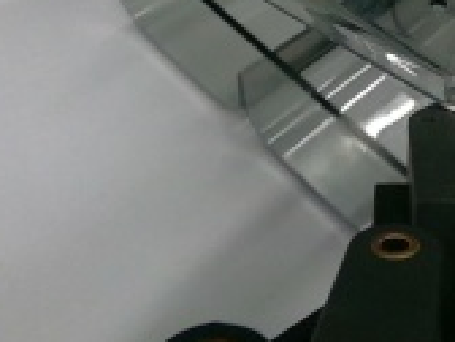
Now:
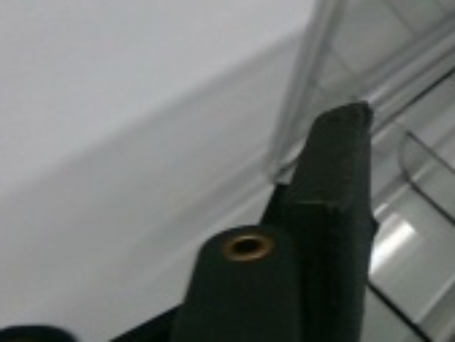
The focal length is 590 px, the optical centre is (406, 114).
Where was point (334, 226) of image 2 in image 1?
on the gripper
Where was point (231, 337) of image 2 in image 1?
on the gripper
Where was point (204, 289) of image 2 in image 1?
on the gripper
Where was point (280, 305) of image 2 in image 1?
on the gripper
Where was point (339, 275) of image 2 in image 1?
on the gripper
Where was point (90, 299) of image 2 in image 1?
out of view
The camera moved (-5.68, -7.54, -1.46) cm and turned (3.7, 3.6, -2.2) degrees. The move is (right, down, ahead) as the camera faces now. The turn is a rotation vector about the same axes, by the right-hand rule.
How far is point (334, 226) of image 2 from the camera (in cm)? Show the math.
Same point in image 1: it moves with the camera, so can't triangulate
Depth by eye ≈ 7.6 cm
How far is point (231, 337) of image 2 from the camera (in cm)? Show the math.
Same point in image 1: it moves with the camera, so can't triangulate
Depth by eye ≈ 5.8 cm
